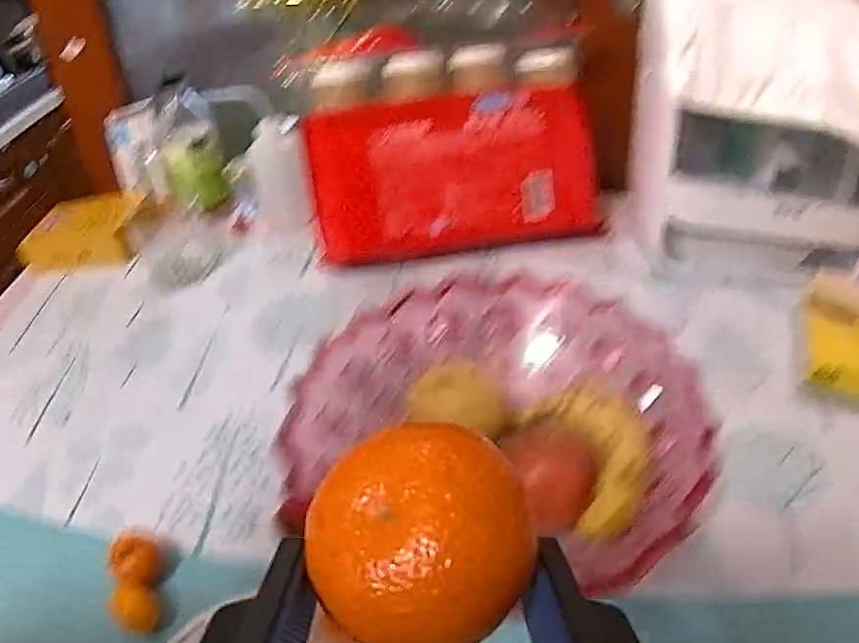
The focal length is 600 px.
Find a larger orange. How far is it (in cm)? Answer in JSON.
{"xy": [417, 519], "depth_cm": 10.3}
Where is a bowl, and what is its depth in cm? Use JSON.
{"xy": [542, 335], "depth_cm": 45.4}
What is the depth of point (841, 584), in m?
0.320
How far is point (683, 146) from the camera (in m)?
0.441
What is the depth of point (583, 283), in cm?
55.2
